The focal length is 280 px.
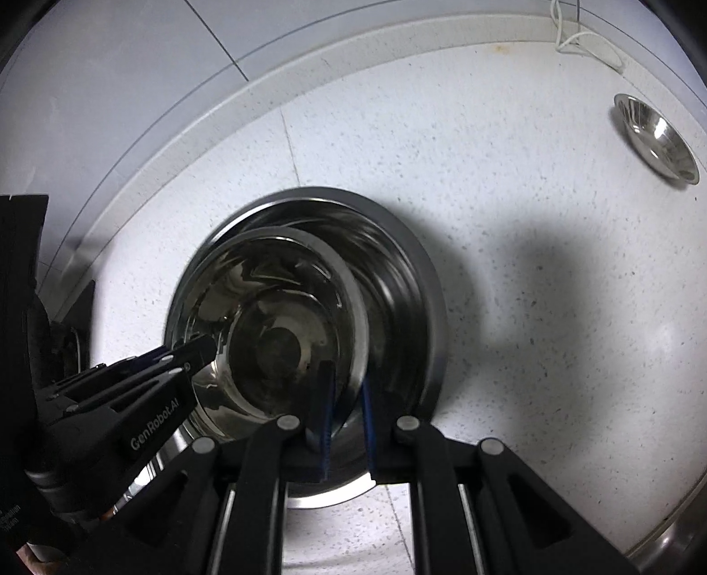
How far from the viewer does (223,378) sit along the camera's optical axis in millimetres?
153

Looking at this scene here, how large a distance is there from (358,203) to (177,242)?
225mm

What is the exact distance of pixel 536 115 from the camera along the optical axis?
0.189 meters

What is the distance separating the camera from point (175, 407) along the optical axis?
0.093m

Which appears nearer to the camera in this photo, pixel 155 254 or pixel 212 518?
pixel 212 518

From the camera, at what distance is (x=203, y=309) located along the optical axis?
6.16 inches

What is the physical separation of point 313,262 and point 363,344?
49mm

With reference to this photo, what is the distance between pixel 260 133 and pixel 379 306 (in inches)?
10.33

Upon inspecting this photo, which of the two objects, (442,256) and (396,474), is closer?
(396,474)

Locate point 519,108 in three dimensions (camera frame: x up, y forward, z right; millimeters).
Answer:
(181, 196, 165)

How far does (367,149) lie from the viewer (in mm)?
222

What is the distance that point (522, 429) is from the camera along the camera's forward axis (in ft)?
0.417

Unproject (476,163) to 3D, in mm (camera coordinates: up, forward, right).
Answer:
(100, 190, 98)

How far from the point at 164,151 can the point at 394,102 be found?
0.994 ft

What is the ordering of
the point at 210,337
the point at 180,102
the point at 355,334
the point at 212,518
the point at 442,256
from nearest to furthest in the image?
the point at 212,518 → the point at 355,334 → the point at 210,337 → the point at 442,256 → the point at 180,102

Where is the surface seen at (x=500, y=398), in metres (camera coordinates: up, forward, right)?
(-0.065, 0.138, 0.087)

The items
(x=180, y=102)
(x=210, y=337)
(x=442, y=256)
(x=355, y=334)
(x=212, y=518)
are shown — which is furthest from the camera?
(x=180, y=102)

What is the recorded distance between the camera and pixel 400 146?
8.40 inches

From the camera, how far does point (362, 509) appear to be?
0.135 meters

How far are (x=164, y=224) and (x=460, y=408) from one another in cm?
36.2

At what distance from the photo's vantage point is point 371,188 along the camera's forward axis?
0.207 metres

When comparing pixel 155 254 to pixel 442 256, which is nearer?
pixel 442 256

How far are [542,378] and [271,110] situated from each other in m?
0.392
